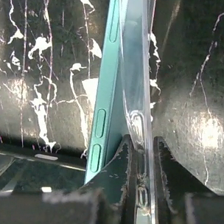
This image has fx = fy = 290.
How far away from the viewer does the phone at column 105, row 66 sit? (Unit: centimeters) 11.9
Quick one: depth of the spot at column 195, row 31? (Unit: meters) 0.177
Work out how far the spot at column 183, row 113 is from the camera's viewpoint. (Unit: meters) 0.201
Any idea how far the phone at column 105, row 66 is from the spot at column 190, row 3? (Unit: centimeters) 8.8
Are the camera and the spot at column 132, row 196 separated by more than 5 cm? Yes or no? yes
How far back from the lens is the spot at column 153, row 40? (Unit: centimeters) 18.8
